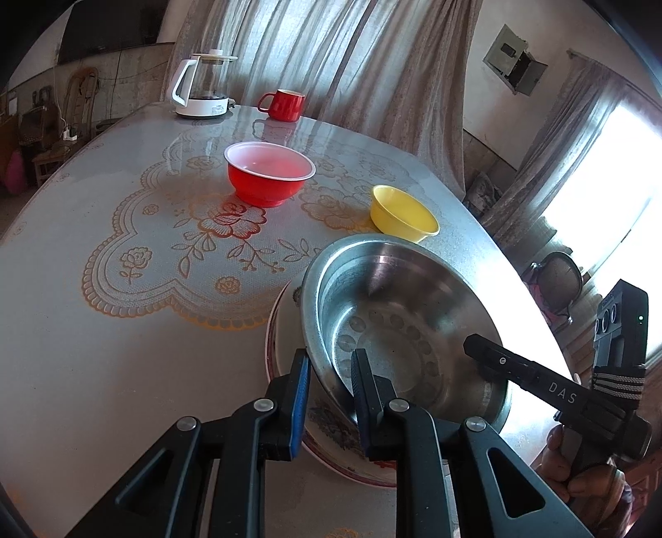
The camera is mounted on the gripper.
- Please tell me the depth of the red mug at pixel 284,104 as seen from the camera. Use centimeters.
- approximately 54 centimeters
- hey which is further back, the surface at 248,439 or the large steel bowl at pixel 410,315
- the large steel bowl at pixel 410,315
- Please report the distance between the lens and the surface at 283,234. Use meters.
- approximately 0.27 meters
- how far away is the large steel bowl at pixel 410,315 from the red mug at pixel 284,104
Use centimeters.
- approximately 63 centimeters
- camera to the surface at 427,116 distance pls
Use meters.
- approximately 1.41 meters
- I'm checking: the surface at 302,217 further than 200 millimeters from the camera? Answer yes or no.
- yes
